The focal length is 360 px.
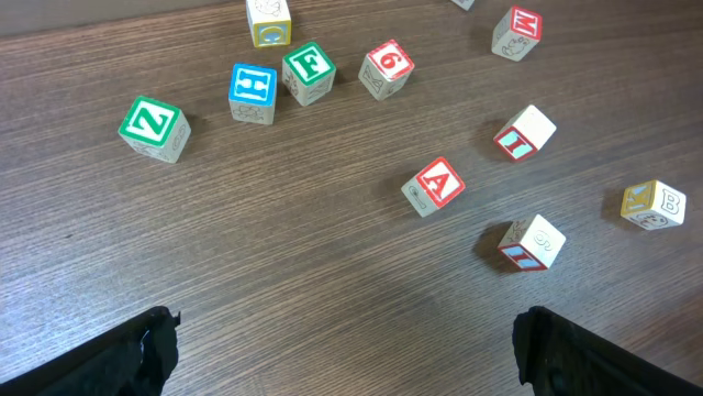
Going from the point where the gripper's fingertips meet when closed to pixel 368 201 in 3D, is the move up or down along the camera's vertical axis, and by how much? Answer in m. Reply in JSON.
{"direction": "up", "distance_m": 0.031}

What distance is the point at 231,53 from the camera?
0.925ft

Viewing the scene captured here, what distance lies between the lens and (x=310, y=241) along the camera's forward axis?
257 mm

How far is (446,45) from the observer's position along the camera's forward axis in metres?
0.33

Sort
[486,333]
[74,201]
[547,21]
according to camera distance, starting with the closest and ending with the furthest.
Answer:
[74,201], [486,333], [547,21]

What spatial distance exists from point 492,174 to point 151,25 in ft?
0.98

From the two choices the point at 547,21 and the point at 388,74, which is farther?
the point at 547,21

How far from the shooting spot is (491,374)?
257 mm

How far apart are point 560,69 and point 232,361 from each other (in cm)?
38.4

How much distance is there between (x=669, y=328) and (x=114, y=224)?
43.9 centimetres

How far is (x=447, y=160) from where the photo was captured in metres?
0.30

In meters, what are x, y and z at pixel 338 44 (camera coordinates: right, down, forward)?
(-0.012, -0.131, 0.304)

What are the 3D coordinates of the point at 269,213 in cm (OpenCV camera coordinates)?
(-6.0, 1.1, 25.6)

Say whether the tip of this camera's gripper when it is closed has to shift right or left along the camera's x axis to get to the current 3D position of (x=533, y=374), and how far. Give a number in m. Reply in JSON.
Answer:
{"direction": "right", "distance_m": 0.048}

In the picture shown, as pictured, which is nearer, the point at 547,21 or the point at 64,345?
the point at 64,345

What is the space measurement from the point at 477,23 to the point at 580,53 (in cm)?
11.5

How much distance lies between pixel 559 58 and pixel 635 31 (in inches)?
4.62

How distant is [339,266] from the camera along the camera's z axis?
0.26 m

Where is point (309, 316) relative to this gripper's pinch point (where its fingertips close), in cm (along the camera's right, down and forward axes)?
(-2.9, 4.7, 14.8)

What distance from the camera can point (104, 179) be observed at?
0.24 metres

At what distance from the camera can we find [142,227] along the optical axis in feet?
0.78

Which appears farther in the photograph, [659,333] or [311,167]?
[659,333]

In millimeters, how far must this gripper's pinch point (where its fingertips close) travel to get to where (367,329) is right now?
164

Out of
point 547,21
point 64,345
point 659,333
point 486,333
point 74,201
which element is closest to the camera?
point 64,345

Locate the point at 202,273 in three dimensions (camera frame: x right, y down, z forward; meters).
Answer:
(-0.100, 0.050, 0.237)

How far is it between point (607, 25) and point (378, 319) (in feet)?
1.30

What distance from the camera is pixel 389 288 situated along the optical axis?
0.850ft
